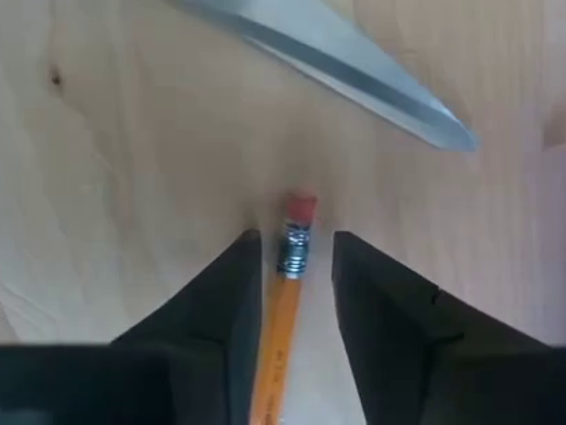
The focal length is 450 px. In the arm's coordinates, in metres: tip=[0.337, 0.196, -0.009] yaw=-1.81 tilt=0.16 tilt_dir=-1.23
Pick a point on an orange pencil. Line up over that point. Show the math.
Orange pencil: pixel (278, 335)
Where the gripper would land: (308, 255)
Gap right in the image ≈ -0.007 m
Gap up in the image ≈ -0.022 m
Image right, in the arm's axes = (cos(yaw), sin(yaw)) = (cos(-1.81), sin(-1.81)) = (-0.237, -0.972)
Image up, in the arm's axes = (-sin(yaw), cos(yaw)) = (0.972, -0.237)
Move = gap right × image right + gap up × image up = -0.007 × (-0.237, -0.972) + (-0.022) × (0.972, -0.237) = (-0.020, 0.012) m
Goal = tip + move = (0.337, 0.196) + (-0.020, 0.012) = (0.317, 0.208) m
Length of the move = √((-0.020)² + 0.012²) = 0.023 m
Already lined up (within 0.02 m)? 0.023 ≥ 0.02, so no
